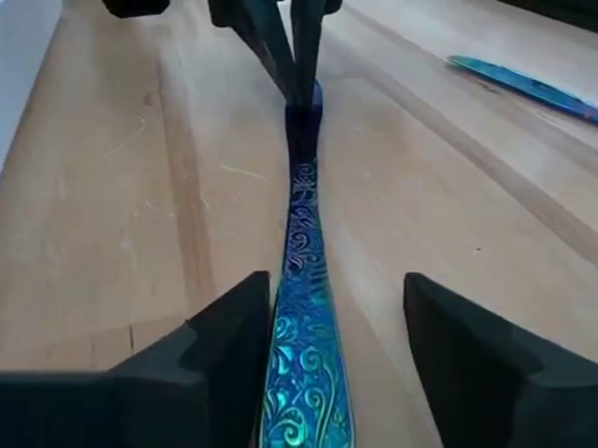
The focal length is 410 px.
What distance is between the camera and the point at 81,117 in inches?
7.01

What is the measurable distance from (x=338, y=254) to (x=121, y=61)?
0.602 feet

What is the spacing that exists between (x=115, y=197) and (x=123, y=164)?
20 mm

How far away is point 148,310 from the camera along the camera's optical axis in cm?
10.5

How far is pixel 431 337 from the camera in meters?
0.09

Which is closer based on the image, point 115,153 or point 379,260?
point 379,260

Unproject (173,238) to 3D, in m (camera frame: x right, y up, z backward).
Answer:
(-0.039, -0.004, -0.126)

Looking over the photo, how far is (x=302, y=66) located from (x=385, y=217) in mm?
77

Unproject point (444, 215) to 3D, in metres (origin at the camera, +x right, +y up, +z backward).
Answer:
(0.048, 0.003, -0.133)

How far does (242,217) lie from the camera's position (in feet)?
0.43

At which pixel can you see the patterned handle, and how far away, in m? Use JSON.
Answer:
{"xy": [305, 312], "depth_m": 0.092}

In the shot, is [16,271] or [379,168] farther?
[379,168]

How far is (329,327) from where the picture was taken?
0.09m

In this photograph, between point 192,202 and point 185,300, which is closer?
point 185,300

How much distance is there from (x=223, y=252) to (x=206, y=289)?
0.047ft

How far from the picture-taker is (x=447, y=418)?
3.23 inches

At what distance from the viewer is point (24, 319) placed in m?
0.10

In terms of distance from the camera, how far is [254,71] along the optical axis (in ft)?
0.76
